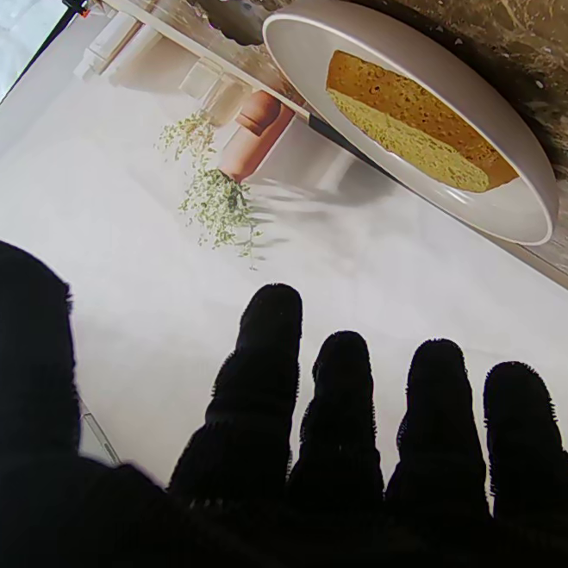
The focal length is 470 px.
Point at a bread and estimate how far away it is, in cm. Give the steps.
Pixel: (383, 101)
Edge pixels: (329, 65), (498, 185)
Apparent size = sqrt((498 - 329)**2 + (185 - 65)**2) = 207 px
True size ~ 15.1 cm
Depth = focal length * true size / apparent size = 470 * 15.1 / 207 = 34.3 cm
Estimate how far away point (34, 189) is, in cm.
104.3
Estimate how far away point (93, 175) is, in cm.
98.8
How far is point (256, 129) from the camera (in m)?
0.865
